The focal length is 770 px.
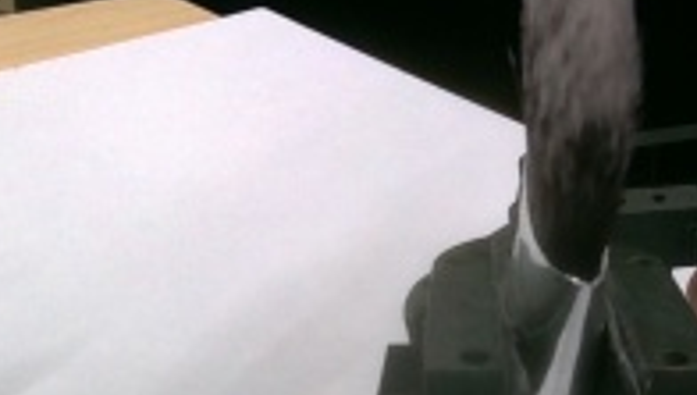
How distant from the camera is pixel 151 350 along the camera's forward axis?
0.286m

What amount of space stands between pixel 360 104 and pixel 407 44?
0.680m

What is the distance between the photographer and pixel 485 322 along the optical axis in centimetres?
8.2

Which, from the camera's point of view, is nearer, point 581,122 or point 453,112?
point 581,122

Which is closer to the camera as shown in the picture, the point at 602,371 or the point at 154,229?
the point at 602,371

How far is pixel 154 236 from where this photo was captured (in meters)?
0.343

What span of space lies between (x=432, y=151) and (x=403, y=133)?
0.023 m

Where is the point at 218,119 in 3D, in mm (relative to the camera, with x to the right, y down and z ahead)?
(-68, -42, 442)

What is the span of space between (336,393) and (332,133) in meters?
0.201

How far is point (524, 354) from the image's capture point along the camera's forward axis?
0.084 meters

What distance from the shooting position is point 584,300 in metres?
0.079

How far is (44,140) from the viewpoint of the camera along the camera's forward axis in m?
0.393

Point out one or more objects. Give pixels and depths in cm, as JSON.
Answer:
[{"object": "makeup brush", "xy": [577, 97], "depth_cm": 6.7}]

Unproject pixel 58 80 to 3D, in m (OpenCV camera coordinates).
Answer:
(-0.151, -0.061, 0.447)

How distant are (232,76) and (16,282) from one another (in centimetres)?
21.8

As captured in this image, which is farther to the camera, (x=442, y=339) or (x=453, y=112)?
(x=453, y=112)

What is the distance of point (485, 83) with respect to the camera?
1.073m

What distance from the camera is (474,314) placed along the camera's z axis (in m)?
0.083
